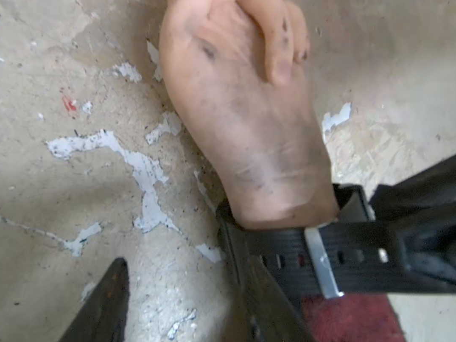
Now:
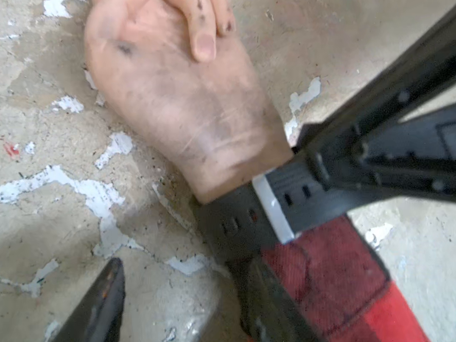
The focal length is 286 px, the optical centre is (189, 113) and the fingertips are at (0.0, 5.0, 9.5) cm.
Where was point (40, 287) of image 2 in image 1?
[82, 247]
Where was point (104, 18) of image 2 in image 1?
[191, 12]
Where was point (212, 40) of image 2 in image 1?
[289, 66]
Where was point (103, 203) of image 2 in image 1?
[148, 178]
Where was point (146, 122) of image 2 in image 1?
[212, 133]
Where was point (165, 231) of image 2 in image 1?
[199, 217]
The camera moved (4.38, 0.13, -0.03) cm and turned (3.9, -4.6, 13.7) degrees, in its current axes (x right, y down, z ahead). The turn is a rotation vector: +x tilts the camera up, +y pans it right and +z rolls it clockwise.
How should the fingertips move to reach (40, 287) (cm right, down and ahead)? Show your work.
Same point in image 1: (82, 247)
Lens distortion: small
With the camera's turn undone = (82, 247) rotated by (-3.9, 4.6, -13.7) degrees = (141, 288)
Parallax in x = 141 - 40 = 101 px
Pixels from centre = 141 - 189 = -48 px
Depth = (focal length × move right - pixels from centre × move ahead) / parallax = (286 × 4.38 - (-48) × (-0.03)) / 101 = (1252.68 - 1.44) / 101 = 1251.24 / 101 = 12.4 cm
Right of the camera ≈ -6.5 cm
Down from the camera ≈ 7.1 cm
From the fingertips = (right, down, depth) - fingertips = (-6.5, 7.1, 12.4) - (0.0, 5.0, 9.5) = (-6.5, 2.1, 2.9) cm
If I closed now, would that point be between the fingertips? no
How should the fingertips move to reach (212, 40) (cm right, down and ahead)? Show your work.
Same point in image 1: (289, 66)
Lens distortion: small
With the camera's turn undone = (289, 66) rotated by (-3.9, 4.6, -13.7) degrees = (302, 59)
Parallax in x = 302 - 212 = 90 px
Pixels from centre = 302 - 189 = 113 px
Depth = (focal length × move right - pixels from centre × move ahead) / parallax = (286 × 4.38 - 113 × (-0.03)) / 90 = (1252.68 - (-3.39)) / 90 = 1256.07 / 90 = 14.0 cm
Right of the camera ≈ 1.1 cm
Down from the camera ≈ -3.3 cm
From the fingertips = (right, down, depth) - fingertips = (1.1, -3.3, 14.0) - (0.0, 5.0, 9.5) = (1.1, -8.3, 4.5) cm
If I closed now, would that point be between the fingertips? no
